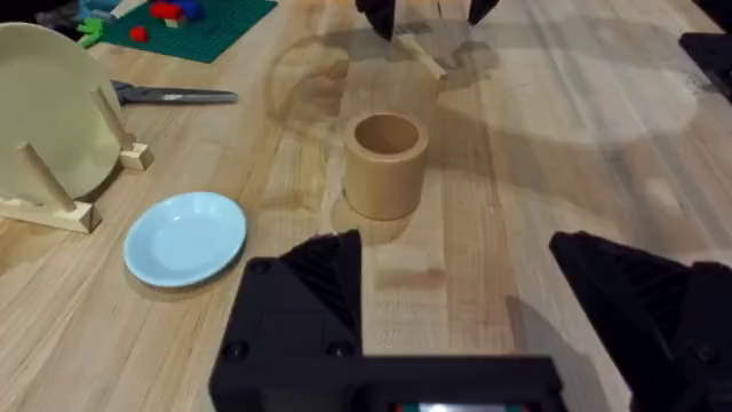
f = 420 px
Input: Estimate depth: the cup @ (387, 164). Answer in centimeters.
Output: 26.4 centimeters
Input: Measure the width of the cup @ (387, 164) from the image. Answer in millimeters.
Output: 52 millimeters
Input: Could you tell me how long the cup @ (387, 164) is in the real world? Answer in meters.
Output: 0.077 meters
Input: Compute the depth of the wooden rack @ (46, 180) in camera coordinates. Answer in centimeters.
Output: 26.3 centimeters
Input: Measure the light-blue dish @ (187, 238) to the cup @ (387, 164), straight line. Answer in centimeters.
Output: 14.6 centimeters
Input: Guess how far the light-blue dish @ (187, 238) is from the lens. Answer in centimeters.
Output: 28.5 centimeters
